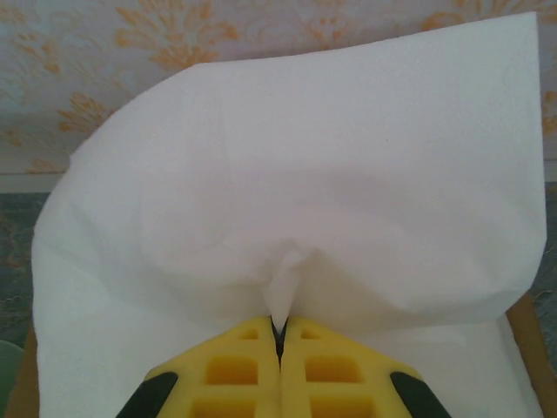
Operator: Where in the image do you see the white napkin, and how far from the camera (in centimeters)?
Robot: <286, 174>, 11.4 cm
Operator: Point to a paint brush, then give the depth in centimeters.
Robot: No paint brush visible.
